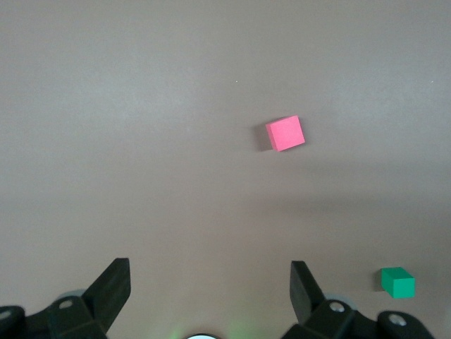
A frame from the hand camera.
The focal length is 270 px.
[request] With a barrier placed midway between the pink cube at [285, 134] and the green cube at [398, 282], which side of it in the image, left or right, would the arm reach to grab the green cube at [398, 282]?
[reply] right
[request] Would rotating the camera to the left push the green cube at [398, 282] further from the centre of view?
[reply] yes
